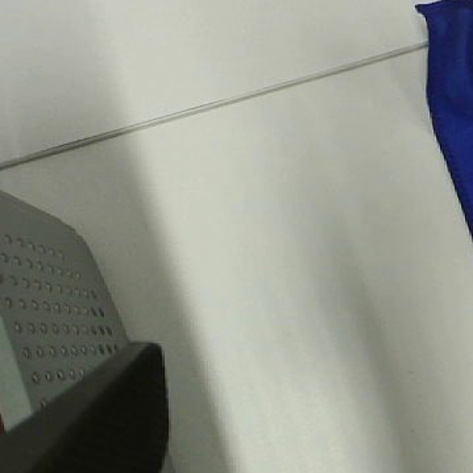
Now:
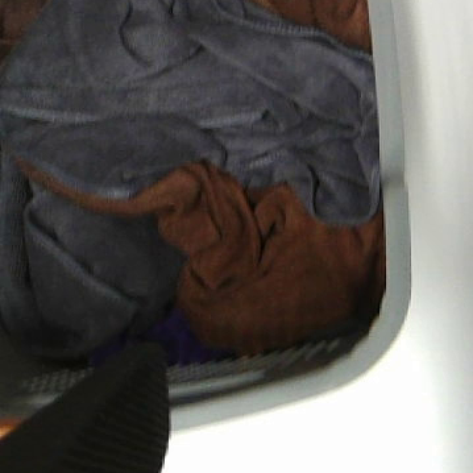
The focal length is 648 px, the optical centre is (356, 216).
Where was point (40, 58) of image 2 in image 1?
out of view
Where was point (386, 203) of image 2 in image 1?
out of view
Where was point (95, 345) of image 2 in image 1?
out of view
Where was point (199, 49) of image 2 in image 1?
out of view
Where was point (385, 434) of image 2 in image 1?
out of view
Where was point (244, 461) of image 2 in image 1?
out of view
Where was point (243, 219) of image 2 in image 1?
out of view
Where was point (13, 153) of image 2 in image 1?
out of view
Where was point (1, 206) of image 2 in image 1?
out of view
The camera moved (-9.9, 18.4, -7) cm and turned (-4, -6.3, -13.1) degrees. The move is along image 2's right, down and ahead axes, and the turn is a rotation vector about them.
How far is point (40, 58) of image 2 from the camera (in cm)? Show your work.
Same point in image 1: out of view, so can't triangulate
Estimated depth: about 40.6 cm
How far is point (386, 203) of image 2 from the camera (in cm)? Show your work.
Same point in image 1: out of view, so can't triangulate
Estimated depth: about 25.6 cm
